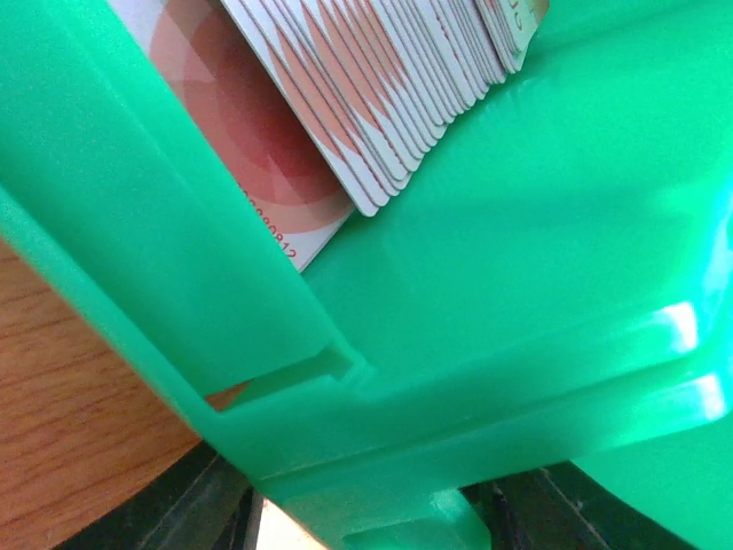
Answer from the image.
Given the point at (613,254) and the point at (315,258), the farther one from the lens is the point at (315,258).
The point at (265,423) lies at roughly 2.6 inches from the camera.
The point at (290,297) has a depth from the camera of 2.4 inches.
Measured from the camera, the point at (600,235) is 2.4 inches away.
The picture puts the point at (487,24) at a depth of 4.6 inches.
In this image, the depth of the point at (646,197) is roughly 2.5 inches.
